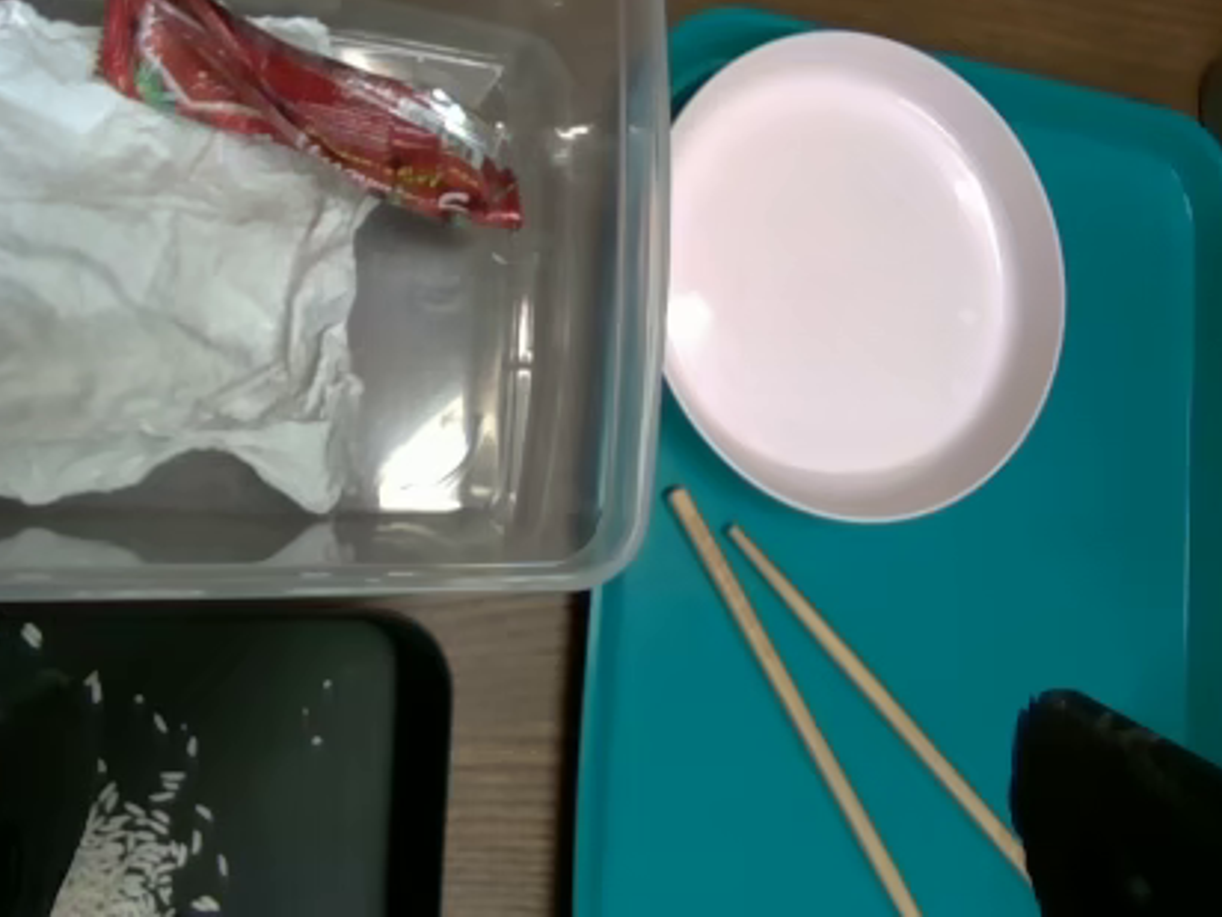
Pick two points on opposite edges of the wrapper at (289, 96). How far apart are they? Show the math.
Real size ≈ 13.2 cm
Edges: (109, 8), (521, 211)
Apparent size = √((521 − 109)² + (211 − 8)²) = 459 px
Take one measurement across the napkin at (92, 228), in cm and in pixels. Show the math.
Real size ≈ 13.6 cm
Edges: (90, 489), (94, 29)
Apparent size = √((94 − 90)² + (489 − 29)²) = 460 px
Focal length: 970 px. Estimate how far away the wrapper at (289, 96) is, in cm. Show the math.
Depth = focal length × real size / apparent size = 970 × 13.2 / 459 = 27.9 cm
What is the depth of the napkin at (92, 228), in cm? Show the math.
Depth = focal length × real size / apparent size = 970 × 13.6 / 460 = 28.7 cm
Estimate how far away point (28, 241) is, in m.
0.266
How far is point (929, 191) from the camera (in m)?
0.396
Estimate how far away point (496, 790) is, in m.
0.330
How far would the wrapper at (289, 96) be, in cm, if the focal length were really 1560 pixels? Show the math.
Depth = focal length × real size / apparent size = 1560 × 13.2 / 459 = 44.9 cm
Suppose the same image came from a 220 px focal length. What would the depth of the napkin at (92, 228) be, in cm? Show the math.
Depth = focal length × real size / apparent size = 220 × 13.6 / 460 = 6.5 cm
